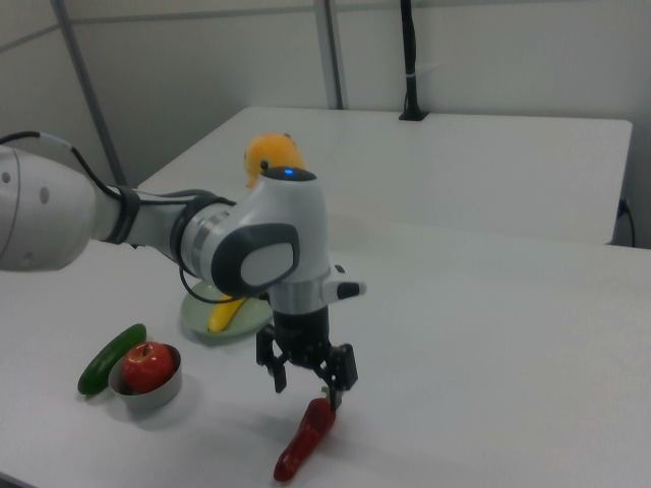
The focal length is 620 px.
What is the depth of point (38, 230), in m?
0.52
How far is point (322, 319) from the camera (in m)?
0.81
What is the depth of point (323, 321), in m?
0.82
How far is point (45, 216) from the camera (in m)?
0.52
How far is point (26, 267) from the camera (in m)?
0.54
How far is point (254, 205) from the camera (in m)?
0.70
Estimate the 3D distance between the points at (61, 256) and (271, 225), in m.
0.23
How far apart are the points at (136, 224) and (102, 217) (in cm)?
5.0
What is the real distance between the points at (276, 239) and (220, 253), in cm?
6.5
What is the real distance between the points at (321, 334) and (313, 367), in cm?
5.3
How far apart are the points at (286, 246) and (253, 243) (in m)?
0.04
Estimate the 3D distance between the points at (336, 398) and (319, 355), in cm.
7.3
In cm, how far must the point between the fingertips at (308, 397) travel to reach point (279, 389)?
4.5
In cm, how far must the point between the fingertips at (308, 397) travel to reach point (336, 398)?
5.4
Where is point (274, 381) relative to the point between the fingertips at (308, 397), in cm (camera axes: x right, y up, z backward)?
-5.1, 1.9, -1.2
